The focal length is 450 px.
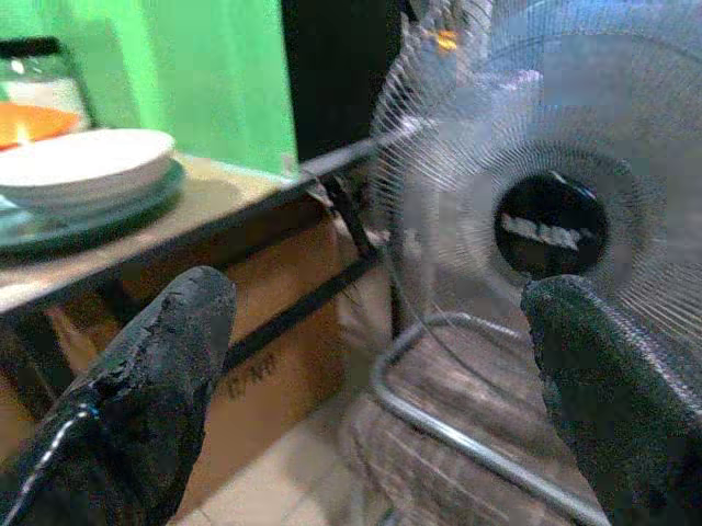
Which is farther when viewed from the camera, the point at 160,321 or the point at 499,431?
the point at 499,431

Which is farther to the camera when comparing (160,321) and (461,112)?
(461,112)

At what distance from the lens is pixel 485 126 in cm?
35.9

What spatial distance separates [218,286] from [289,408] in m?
0.881

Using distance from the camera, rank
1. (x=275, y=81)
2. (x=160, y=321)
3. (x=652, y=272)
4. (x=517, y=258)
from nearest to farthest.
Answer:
(x=160, y=321), (x=652, y=272), (x=517, y=258), (x=275, y=81)

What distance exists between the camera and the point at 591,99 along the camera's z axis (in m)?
0.302

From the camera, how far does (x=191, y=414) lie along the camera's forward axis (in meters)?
0.071

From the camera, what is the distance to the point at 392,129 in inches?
16.95

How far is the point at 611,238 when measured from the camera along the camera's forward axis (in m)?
0.304

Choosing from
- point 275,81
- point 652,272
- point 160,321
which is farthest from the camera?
point 275,81

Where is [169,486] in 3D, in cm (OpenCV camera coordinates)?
(-2.8, 3.4, 6.7)

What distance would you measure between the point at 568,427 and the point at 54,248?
1.315 ft

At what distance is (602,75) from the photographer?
0.295m

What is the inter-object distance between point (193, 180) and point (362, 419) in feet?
1.134

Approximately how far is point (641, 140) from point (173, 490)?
326 millimetres

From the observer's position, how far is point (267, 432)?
0.894 metres

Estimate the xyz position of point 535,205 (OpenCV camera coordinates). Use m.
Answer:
(0.137, -0.039, 0.333)

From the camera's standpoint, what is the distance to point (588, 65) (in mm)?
299

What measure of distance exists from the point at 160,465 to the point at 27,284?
1.074ft

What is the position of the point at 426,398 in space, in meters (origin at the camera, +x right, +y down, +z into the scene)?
(0.091, 0.173, 0.549)

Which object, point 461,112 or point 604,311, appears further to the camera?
point 461,112

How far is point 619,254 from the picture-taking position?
0.994ft

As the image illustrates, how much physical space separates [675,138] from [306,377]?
0.779 metres
